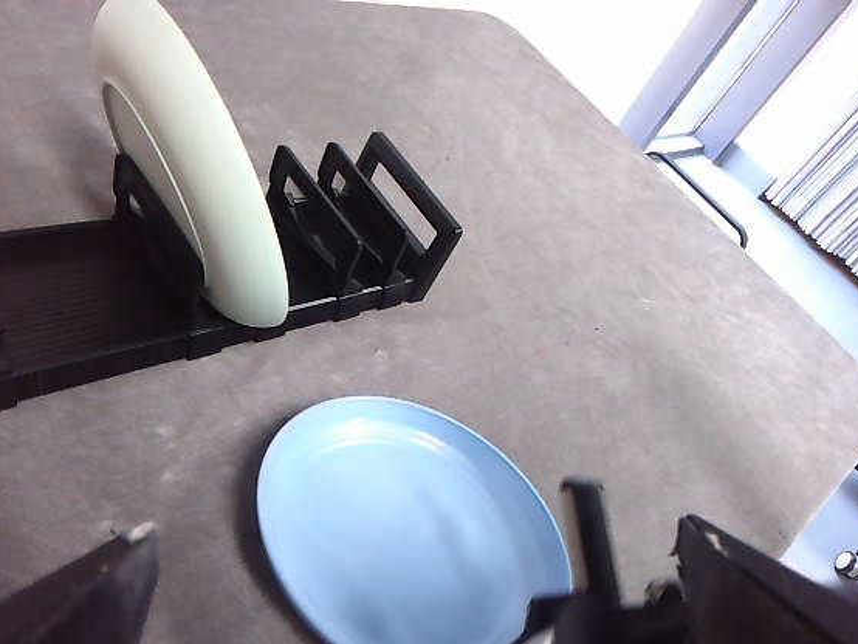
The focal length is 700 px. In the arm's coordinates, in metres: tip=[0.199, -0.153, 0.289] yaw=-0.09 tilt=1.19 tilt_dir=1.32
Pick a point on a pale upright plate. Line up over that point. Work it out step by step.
Pale upright plate: at (199, 172)
Where the gripper would land: below the image
Error right in the image ≈ -0.077 m
Error up in the image ≈ 0.238 m
Image right, in the arm's axes = (cos(yaw), sin(yaw)) = (cos(-0.09), sin(-0.09)) = (0.996, -0.090)
Image up, in the arm's axes = (-sin(yaw), cos(yaw)) = (0.090, 0.996)
Move = error right × image right + error up × image up = -0.077 × (0.996, -0.090) + 0.238 × (0.090, 0.996) = (-0.055, 0.244) m
Goal = tip + move = (0.199, -0.153) + (-0.055, 0.244) = (0.144, 0.091) m
Distance to move = √((-0.055)² + 0.244²) = 0.250 m
Already lined up (within 0.02 m)? 0.250 ≥ 0.02, so no
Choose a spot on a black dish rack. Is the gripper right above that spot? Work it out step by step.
Black dish rack: at (68, 310)
Where the gripper would land: below the image
Error right in the image ≈ -0.142 m
Error up in the image ≈ 0.272 m
Image right, in the arm's axes = (cos(yaw), sin(yaw)) = (cos(-0.09), sin(-0.09)) = (0.996, -0.090)
Image up, in the arm's axes = (-sin(yaw), cos(yaw)) = (0.090, 0.996)
Move = error right × image right + error up × image up = -0.142 × (0.996, -0.090) + 0.272 × (0.090, 0.996) = (-0.117, 0.284) m
Goal = tip + move = (0.199, -0.153) + (-0.117, 0.284) = (0.082, 0.131) m
Distance to move = √((-0.117)² + 0.284²) = 0.307 m
Lined up (within 0.02 m)? 0.307 ≥ 0.02, so no
